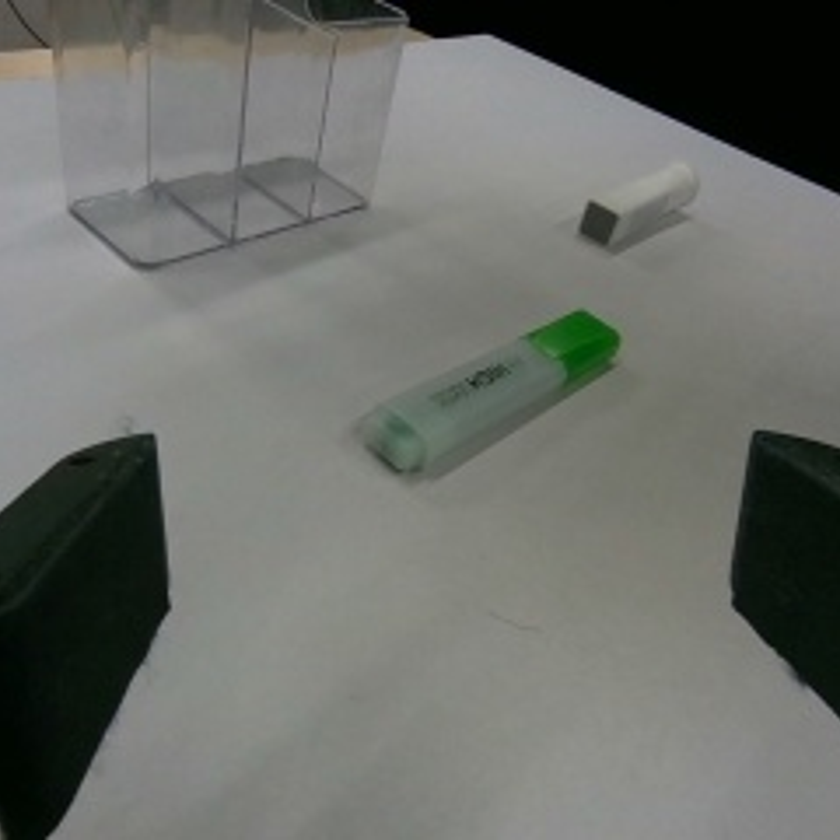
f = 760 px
Ranking the white marker at pixel [652, 197] and the glue tube at pixel [470, 397] by depth, the farther comes out as the white marker.
In reality, the glue tube at pixel [470, 397] is 2.3 cm wide.
